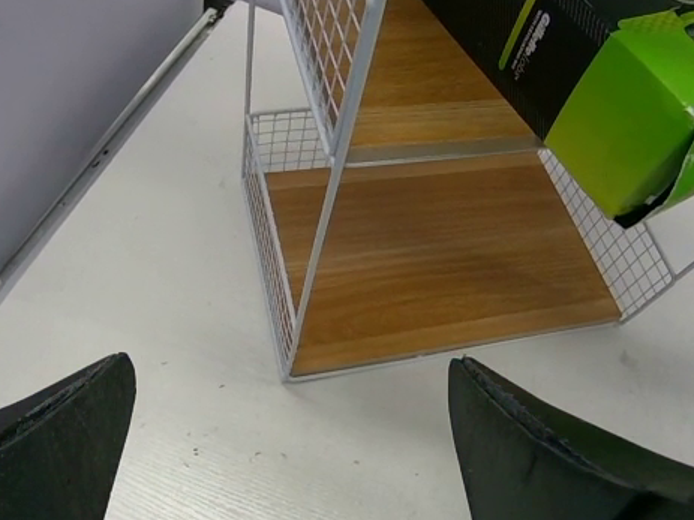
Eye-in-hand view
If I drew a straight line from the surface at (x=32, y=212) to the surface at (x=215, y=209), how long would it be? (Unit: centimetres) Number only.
15.9
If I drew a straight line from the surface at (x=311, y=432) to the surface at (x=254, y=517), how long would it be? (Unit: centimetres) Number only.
7.1
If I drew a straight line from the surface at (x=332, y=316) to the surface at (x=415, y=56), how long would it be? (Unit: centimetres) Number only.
23.9
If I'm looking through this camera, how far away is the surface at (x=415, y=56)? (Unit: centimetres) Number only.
27.0
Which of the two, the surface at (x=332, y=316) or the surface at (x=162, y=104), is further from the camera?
surface at (x=162, y=104)
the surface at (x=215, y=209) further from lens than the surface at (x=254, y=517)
Yes.
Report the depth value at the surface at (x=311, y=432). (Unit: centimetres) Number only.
42.0
